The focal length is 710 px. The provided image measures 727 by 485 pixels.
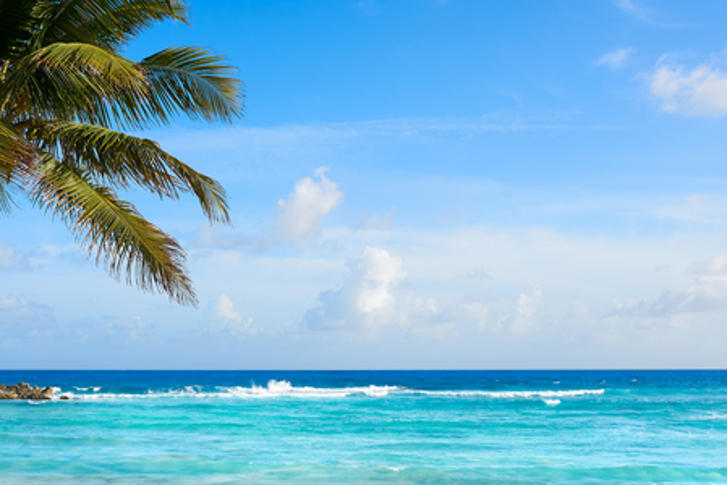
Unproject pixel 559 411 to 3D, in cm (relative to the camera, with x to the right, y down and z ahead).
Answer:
(1162, 1036, 4487)

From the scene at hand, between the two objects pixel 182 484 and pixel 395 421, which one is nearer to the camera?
pixel 182 484

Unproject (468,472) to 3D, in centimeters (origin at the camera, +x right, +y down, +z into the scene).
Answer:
(282, 634, 1973)

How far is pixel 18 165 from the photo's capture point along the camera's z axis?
24.3 ft

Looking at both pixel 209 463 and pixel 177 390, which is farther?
pixel 177 390

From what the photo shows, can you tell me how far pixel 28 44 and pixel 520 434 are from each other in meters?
26.9

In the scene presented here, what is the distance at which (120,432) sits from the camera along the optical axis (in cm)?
2959

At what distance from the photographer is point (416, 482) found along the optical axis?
18.0 metres

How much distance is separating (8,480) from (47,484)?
1211 mm

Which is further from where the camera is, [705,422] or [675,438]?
[705,422]

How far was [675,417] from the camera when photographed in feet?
134

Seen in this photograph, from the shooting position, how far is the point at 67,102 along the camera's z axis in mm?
8513

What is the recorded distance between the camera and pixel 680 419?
1571 inches

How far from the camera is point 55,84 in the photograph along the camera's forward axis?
8238 millimetres

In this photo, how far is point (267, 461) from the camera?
2160 cm

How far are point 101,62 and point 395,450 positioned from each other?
2016 cm

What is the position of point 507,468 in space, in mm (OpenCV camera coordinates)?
(4034, 6486, 20788)

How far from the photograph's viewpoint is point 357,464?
21.1 m

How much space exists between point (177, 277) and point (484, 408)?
42194 millimetres

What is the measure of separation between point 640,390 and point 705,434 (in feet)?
149

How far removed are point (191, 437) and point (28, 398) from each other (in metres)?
33.5

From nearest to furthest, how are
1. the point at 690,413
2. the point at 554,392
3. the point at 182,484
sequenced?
the point at 182,484
the point at 690,413
the point at 554,392

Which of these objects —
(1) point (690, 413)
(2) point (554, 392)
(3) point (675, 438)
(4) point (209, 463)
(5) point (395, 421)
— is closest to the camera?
(4) point (209, 463)
